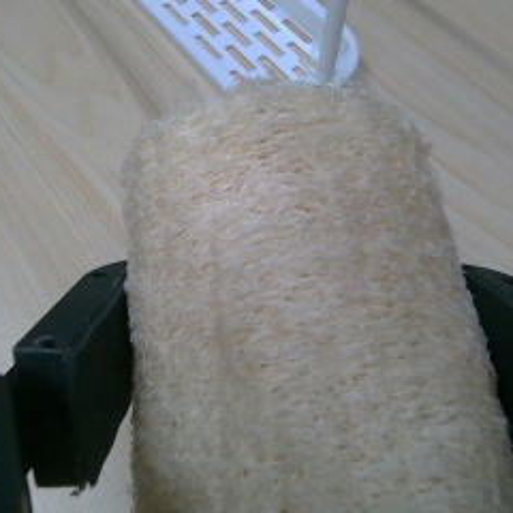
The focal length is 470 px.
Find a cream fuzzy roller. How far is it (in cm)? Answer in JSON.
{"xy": [317, 407], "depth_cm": 6.2}
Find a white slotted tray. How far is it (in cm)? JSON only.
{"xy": [244, 37], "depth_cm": 23.9}
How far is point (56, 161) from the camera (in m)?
0.204
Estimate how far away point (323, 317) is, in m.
0.066
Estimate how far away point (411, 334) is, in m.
0.067
